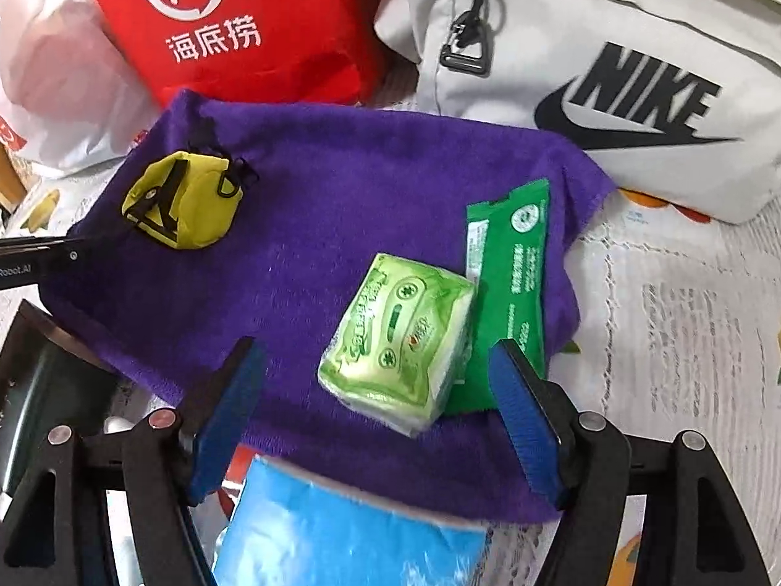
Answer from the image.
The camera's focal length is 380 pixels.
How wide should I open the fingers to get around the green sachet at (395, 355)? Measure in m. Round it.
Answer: 0.06 metres
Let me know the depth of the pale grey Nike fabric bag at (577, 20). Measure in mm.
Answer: 158 millimetres
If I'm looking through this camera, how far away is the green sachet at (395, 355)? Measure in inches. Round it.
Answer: 6 inches
